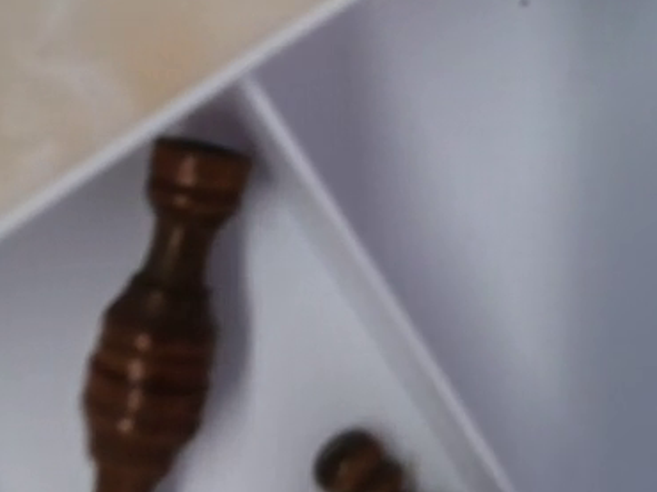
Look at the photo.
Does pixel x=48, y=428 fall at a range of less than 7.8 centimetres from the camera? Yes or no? no
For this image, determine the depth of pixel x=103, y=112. I'd estimate 12.4 centimetres.
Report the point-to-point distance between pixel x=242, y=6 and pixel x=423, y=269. I get 4.7 centimetres.
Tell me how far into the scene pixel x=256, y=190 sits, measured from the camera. Roughly 12.8 centimetres.
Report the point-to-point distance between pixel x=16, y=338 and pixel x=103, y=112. 3.5 centimetres
